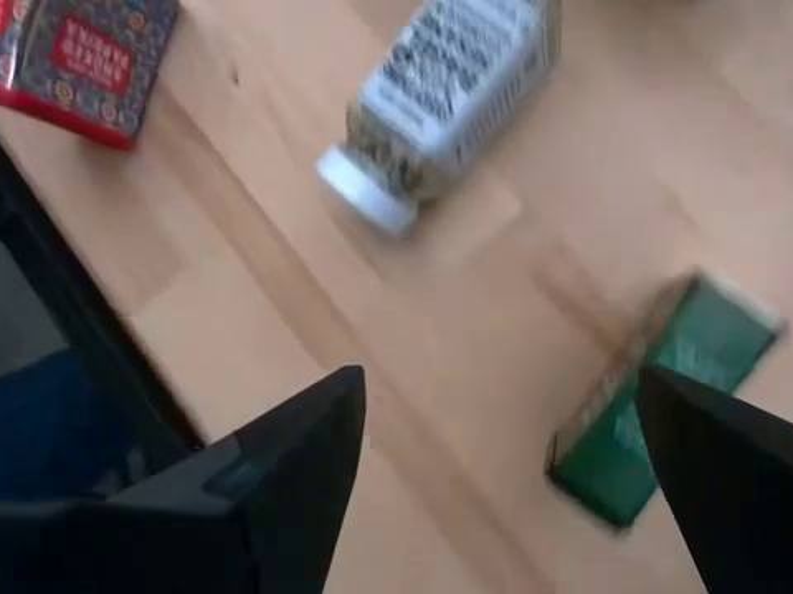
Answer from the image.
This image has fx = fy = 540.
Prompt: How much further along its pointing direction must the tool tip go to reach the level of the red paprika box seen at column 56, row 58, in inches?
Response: About 5.7 in

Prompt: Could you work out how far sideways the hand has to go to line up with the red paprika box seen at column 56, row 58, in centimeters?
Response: Left 17.8 cm

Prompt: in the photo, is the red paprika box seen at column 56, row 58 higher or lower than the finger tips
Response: Higher

